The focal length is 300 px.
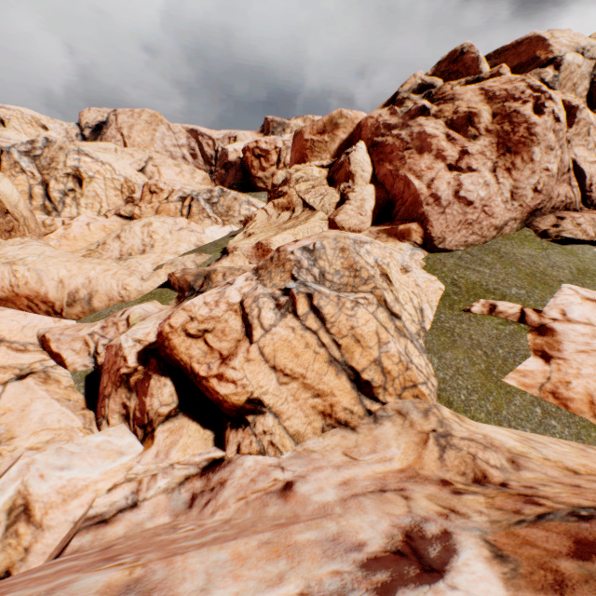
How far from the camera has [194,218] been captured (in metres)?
28.5

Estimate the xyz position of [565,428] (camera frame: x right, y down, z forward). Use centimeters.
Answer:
(531, 259, 591)

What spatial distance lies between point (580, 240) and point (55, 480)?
47.9ft

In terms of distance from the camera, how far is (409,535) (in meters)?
2.84

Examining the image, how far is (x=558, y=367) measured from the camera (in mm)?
6508

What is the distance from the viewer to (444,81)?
14.8m

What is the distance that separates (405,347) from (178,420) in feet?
16.9

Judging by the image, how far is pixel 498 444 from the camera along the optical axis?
4988 millimetres

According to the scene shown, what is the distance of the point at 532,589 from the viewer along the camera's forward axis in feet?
6.68

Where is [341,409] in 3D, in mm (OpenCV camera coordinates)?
(895, 2300, 6160)

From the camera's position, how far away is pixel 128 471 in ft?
17.3

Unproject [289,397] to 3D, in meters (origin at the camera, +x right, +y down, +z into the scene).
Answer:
(-0.18, 1.97, 5.93)

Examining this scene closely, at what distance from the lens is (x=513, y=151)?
9938 mm

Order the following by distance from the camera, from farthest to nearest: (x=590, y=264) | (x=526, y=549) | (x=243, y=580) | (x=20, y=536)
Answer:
(x=590, y=264) > (x=20, y=536) > (x=526, y=549) > (x=243, y=580)

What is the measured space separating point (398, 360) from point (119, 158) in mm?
51722

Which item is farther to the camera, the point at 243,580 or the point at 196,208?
the point at 196,208

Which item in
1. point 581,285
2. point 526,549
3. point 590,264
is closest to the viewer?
point 526,549

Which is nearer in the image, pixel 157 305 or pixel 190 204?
pixel 157 305

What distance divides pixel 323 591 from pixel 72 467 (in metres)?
4.97

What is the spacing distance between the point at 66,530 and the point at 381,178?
1345cm

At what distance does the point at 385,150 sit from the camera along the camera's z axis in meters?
12.6

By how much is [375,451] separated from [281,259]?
14.3ft

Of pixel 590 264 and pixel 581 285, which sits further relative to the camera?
pixel 590 264
